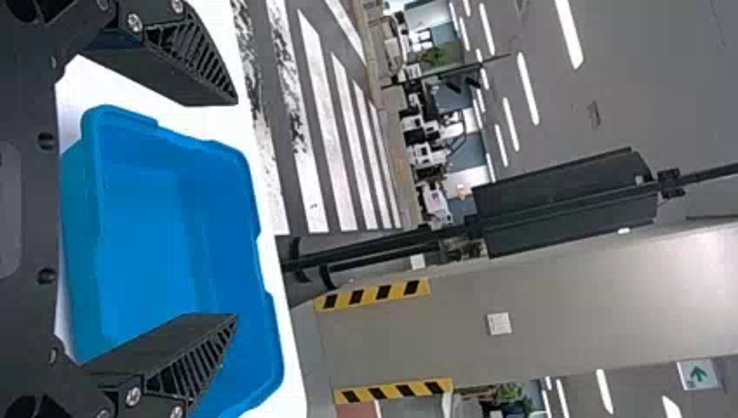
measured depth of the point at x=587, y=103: 423 centimetres
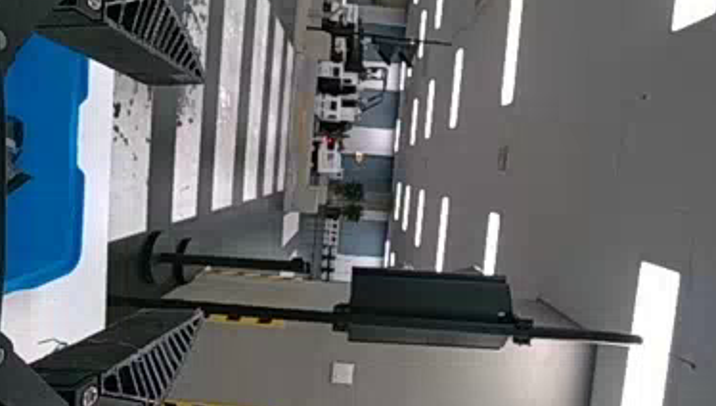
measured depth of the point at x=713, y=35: 190 centimetres
